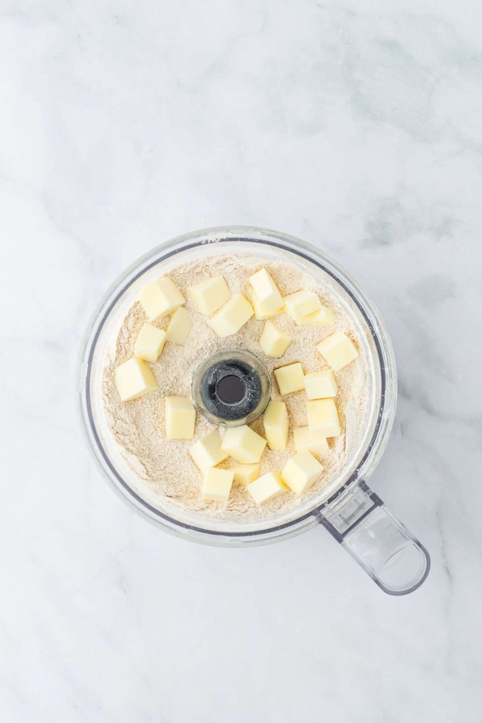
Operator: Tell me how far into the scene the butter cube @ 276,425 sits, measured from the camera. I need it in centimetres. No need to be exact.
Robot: It's about 52 centimetres away.
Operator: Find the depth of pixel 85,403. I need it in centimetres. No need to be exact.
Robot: Approximately 54 centimetres.
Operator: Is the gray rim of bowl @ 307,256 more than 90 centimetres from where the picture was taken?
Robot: No.
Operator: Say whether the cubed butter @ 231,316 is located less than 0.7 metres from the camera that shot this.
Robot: Yes.
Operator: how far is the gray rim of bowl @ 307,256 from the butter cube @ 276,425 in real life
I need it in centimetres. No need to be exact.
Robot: I get 11 centimetres.
